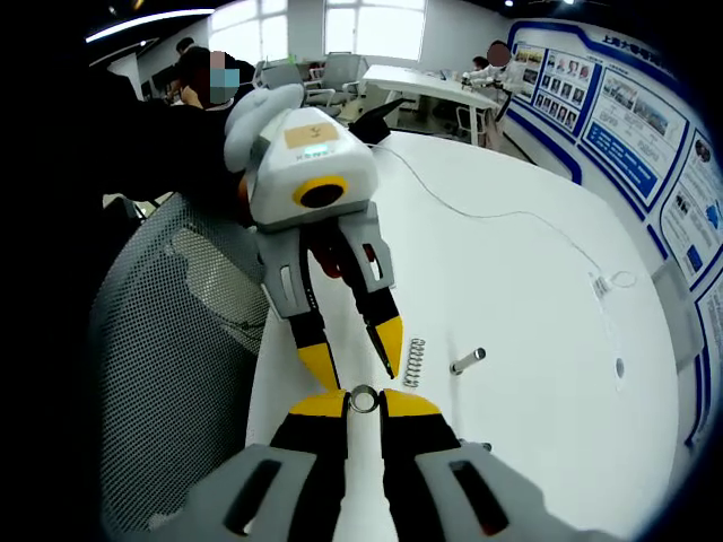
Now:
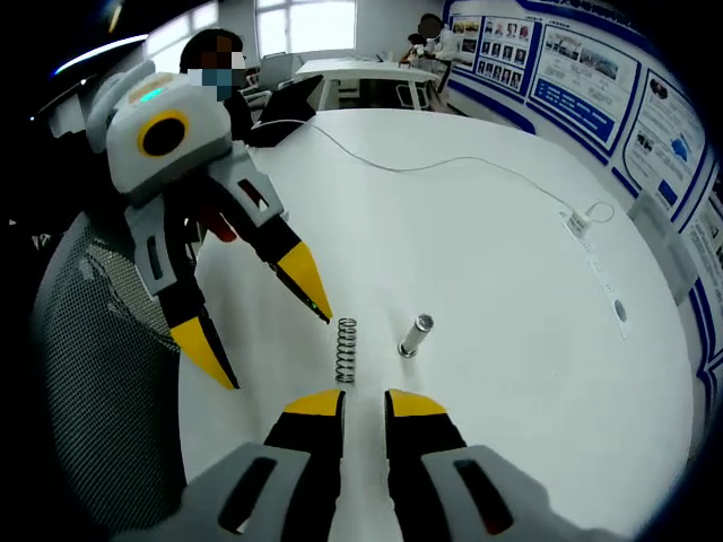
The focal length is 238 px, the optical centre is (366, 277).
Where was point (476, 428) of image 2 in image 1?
[492, 435]
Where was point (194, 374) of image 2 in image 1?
[278, 363]
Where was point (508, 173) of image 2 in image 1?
[553, 230]
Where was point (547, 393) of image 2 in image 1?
[546, 421]
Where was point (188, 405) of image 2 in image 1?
[266, 389]
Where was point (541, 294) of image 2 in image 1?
[558, 344]
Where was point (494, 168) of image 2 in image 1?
[542, 224]
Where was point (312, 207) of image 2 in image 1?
[393, 236]
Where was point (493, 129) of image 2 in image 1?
[546, 179]
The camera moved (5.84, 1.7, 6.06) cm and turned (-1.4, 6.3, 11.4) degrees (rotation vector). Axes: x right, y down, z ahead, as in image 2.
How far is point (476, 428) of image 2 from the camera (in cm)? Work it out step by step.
Match in image 1: (492, 435)
Lens distortion: too large to triangulate
Estimated depth: about 15.2 cm
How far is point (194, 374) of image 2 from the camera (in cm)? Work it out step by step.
Match in image 1: (278, 363)
Lens distortion: too large to triangulate
Estimated depth: about 16.6 cm
